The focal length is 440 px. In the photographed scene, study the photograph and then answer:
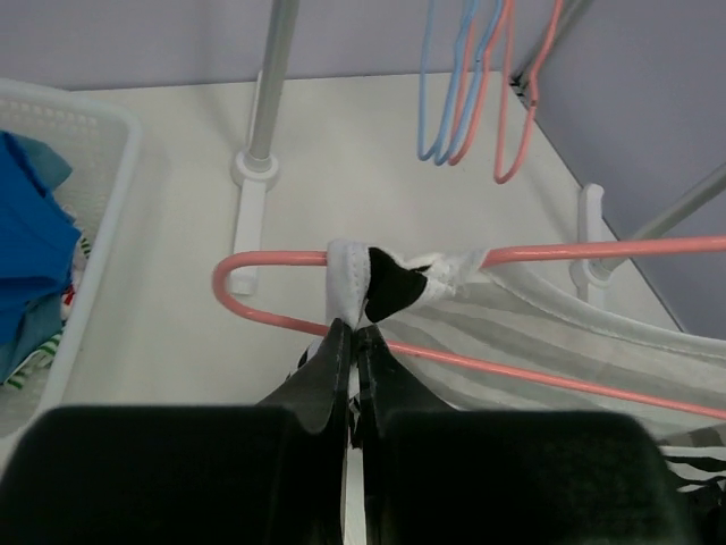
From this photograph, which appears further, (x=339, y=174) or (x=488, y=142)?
(x=488, y=142)

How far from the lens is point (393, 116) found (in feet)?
2.40

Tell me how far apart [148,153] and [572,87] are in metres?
0.76

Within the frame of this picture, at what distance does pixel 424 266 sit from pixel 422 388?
46 millimetres

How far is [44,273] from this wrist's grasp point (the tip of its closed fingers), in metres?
0.33

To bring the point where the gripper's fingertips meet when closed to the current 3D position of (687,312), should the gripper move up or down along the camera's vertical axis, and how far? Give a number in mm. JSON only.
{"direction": "down", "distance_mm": 42}

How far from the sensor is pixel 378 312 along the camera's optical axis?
13.2cm

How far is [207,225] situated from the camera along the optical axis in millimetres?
542

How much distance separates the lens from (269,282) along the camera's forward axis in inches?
20.80

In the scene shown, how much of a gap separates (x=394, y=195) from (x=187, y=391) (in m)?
0.38

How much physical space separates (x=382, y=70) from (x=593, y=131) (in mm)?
413

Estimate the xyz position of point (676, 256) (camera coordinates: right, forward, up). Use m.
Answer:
(0.531, 0.745, 0.035)

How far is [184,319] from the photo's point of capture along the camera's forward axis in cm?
47.9

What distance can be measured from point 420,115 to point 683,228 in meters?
0.48

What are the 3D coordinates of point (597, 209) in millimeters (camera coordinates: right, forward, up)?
(394, 744, 114)

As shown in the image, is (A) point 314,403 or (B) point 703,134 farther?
(B) point 703,134

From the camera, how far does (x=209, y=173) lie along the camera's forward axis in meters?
0.58

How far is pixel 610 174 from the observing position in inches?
32.11

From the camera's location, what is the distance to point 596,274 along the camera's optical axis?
0.66 metres

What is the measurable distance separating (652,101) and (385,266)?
2.666 ft

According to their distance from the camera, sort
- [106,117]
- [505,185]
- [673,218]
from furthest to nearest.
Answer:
[505,185], [673,218], [106,117]

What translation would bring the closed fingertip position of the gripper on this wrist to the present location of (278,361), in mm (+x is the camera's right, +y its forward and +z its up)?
(-93, 337, -74)

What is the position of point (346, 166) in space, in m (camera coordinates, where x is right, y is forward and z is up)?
(-0.027, 0.651, 0.162)

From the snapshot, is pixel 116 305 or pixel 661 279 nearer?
pixel 116 305

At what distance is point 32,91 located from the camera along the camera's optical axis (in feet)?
1.44

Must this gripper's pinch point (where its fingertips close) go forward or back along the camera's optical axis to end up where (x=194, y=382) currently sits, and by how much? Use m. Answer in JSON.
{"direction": "forward", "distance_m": 0.303}

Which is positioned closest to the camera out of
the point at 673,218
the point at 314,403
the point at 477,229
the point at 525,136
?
the point at 314,403
